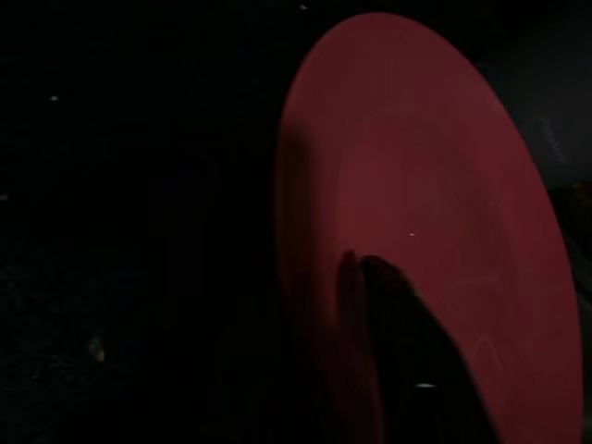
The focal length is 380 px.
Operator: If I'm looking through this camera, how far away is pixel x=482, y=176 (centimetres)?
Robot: 20.2 centimetres
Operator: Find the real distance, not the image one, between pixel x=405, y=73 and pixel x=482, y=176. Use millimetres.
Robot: 80 millimetres
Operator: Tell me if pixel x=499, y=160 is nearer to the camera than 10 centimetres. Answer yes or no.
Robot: No
